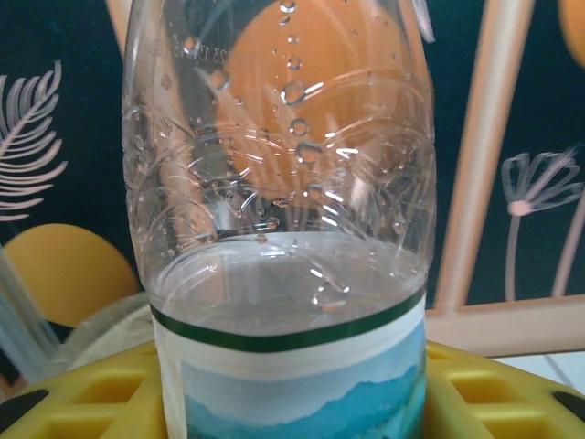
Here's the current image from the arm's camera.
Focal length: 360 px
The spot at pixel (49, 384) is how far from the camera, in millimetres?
66 millimetres.
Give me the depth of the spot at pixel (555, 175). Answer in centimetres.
43.3 centimetres.
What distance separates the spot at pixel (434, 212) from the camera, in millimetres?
448 millimetres.
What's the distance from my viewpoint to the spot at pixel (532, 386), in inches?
2.6 inches.
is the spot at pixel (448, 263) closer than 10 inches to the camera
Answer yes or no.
No.
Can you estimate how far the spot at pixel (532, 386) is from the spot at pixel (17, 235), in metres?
0.534 metres.
